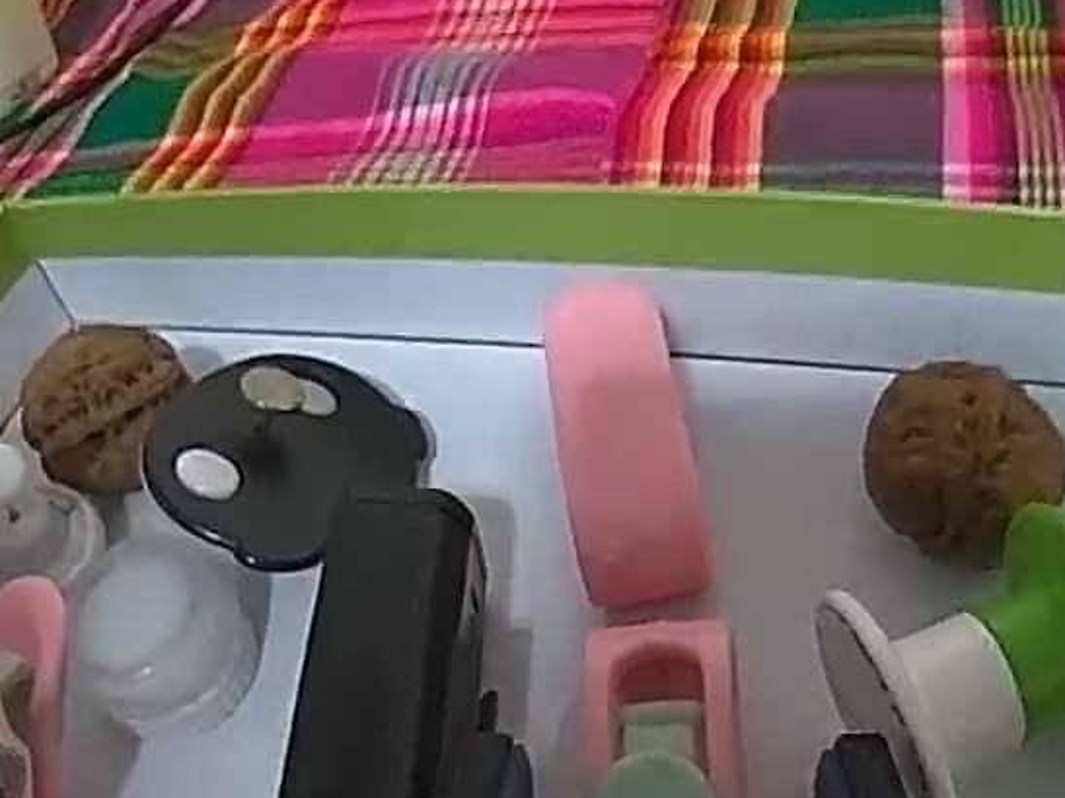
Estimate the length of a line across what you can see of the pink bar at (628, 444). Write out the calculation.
Actual size ≈ 1.8 cm
Opposite edges: (558, 458), (692, 433)
Apparent size = √((692 − 558)² + (458 − 433)²) = 136 px
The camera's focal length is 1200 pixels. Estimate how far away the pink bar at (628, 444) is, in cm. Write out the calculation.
Depth = focal length × actual size ÷ apparent size = 1200 × 1.8 ÷ 136 = 15.9 cm
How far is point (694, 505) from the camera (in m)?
0.157
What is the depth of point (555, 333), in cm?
17.3
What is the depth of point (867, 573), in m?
0.168
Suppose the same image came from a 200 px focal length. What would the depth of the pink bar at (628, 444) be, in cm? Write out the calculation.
Depth = focal length × actual size ÷ apparent size = 200 × 1.8 ÷ 136 = 2.6 cm
